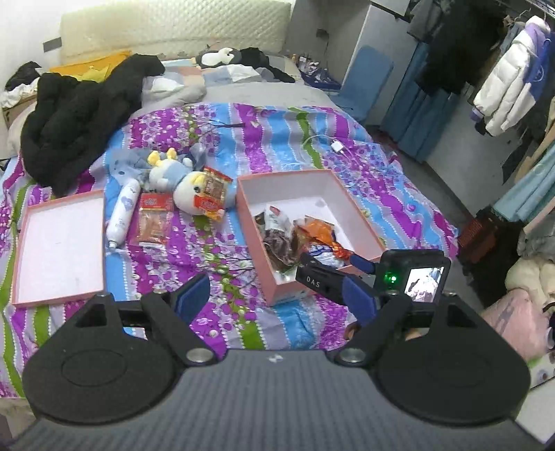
(1) Tell me how far it is between the spot at pixel (321, 10) and the plush toy at pixel (189, 194). (in centimeters) Write numbers in words.
Solution: Two hundred seventeen centimetres.
(2) Determine the distance from the white tube at pixel (121, 212) to the flat red packet at pixel (153, 222). (in centimeters) Write numbers in words.
Solution: Ten centimetres.
(3) distance the lid at pixel (59, 246) and the bedspread at pixel (225, 243)
(in centimeters) Write numbers in words.
Solution: Fifty-one centimetres.
(4) The plush toy at pixel (189, 194) is how far from the camera? (in centimeters) Write numbers in words.
Solution: Sixty-eight centimetres.
(5) Depth of the flat red packet at pixel (153, 222) from the viewer? (in centimeters) Write numbers in words.
Solution: Sixty-nine centimetres.
(6) What's the as-the-crow-flies distance from the spot at pixel (295, 118) to the spot at pixel (122, 115)? (in centimeters) Write numbers in words.
Solution: Seventy centimetres.
(7) Check if the spot at pixel (295, 118) is closer to camera than the lid at pixel (59, 246).
Solution: No.
